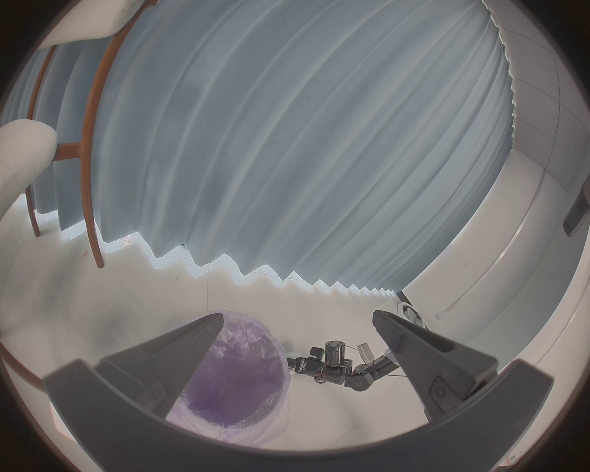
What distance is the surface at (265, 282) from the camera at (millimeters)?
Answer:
760 mm.
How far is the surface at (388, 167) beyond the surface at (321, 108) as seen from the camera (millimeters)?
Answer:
123 mm.
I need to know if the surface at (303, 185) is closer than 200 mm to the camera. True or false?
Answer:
False.
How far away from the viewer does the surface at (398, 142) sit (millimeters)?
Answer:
484 mm.
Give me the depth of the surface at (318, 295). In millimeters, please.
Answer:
931 mm.
